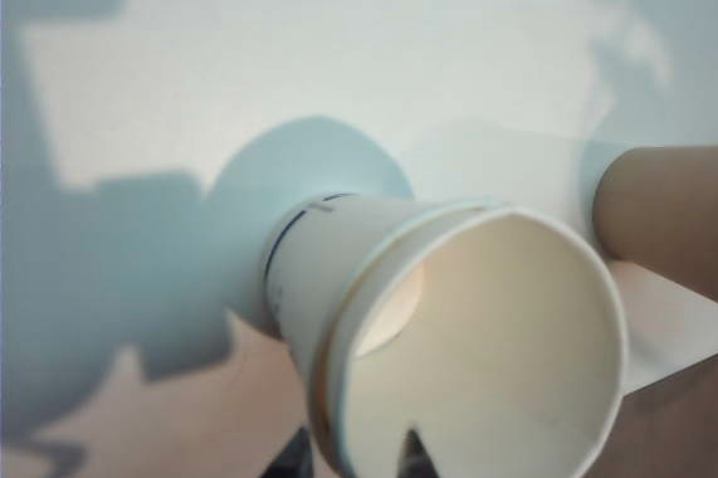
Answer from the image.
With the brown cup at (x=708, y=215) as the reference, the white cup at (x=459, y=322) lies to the left in the picture.
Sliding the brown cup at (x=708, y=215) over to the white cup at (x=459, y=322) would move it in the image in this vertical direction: down.
